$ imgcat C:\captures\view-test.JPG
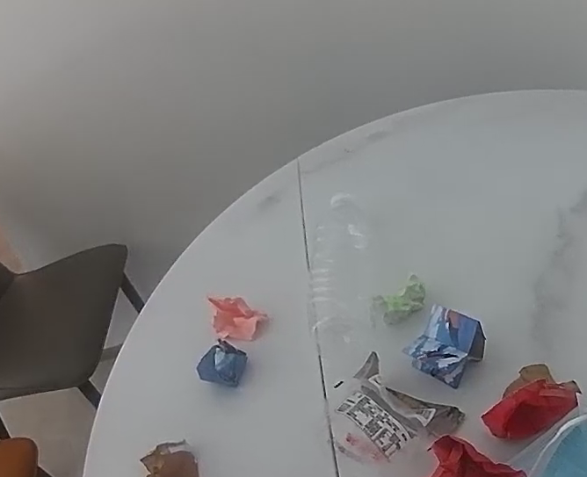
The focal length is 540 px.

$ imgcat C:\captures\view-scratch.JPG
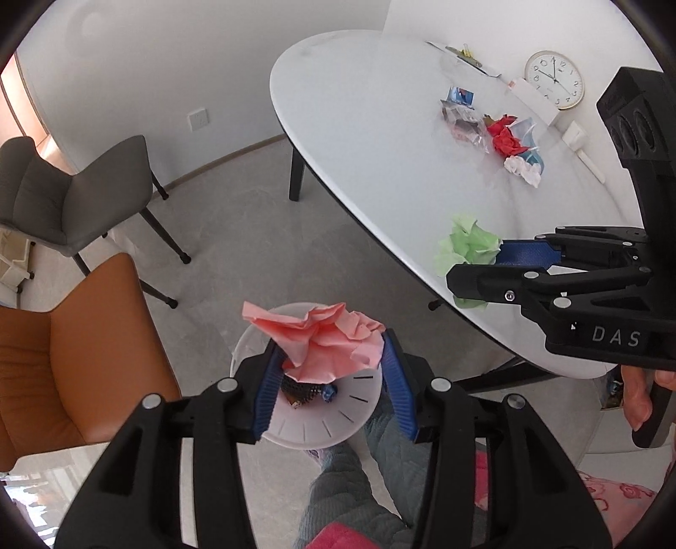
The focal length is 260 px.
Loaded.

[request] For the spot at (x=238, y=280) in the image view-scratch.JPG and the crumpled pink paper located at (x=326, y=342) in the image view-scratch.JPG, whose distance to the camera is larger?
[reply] spot at (x=238, y=280) in the image view-scratch.JPG
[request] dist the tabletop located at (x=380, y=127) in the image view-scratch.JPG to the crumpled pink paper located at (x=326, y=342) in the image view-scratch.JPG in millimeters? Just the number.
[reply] 333
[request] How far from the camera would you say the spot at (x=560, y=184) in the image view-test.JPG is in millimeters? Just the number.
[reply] 645
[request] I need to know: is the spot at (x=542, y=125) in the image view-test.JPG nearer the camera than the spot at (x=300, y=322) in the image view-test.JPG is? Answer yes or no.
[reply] no
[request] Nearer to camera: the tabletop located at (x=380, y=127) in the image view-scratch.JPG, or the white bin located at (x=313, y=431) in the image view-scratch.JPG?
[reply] tabletop
